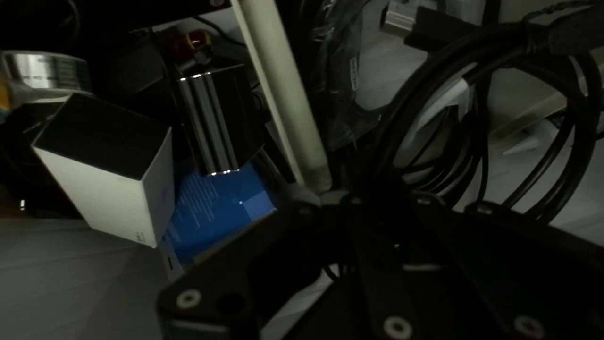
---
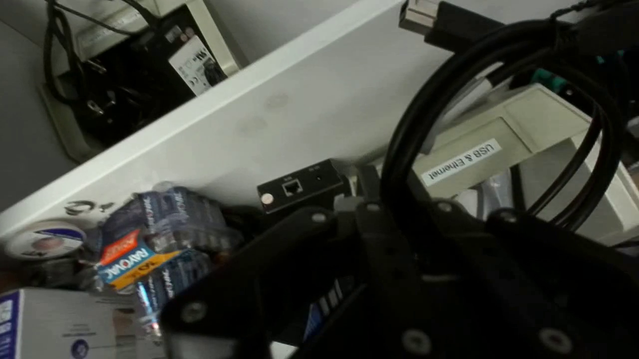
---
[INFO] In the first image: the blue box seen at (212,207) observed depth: 31.9 cm
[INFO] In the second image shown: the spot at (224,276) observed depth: 9.1 cm
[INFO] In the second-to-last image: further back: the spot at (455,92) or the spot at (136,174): The spot at (136,174)
